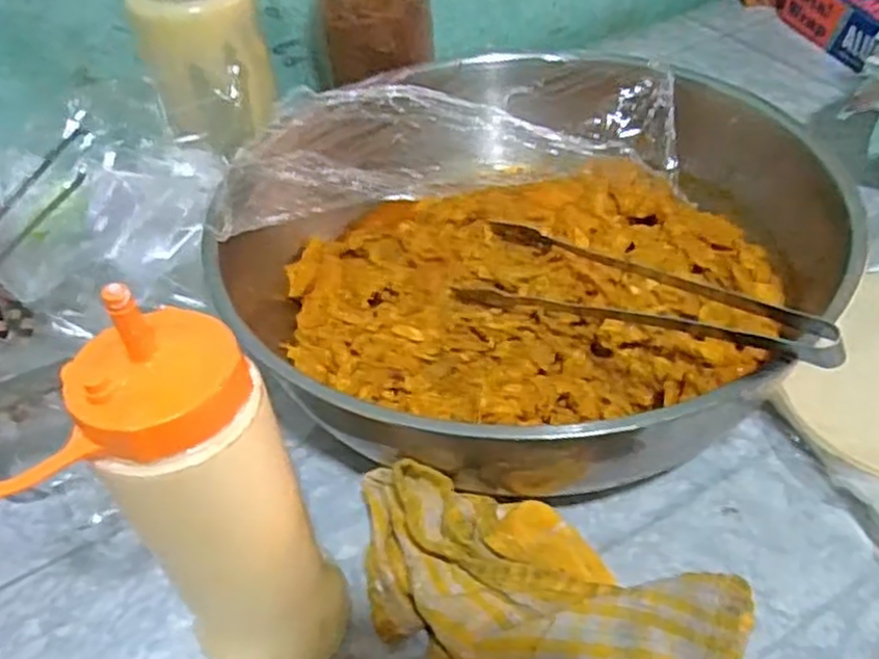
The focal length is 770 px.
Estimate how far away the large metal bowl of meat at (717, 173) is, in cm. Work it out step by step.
Endpoints: (200, 246), (864, 271)
Real size ≈ 43.4 cm
Size in the image = √((864 − 200)² + (271 − 246)²) = 664 px
Distance from the camera = focal length × real size ÷ size in the image = 770 × 43.4 ÷ 664 = 50.3 cm
